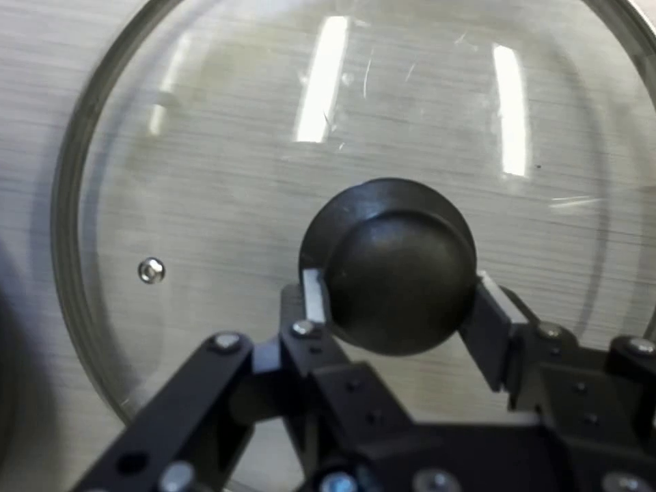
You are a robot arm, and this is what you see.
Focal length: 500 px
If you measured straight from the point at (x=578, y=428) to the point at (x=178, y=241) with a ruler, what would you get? 7in.
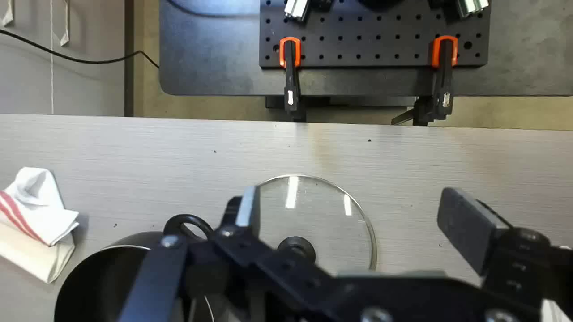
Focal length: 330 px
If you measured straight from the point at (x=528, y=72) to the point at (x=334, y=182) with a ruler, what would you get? 12in.
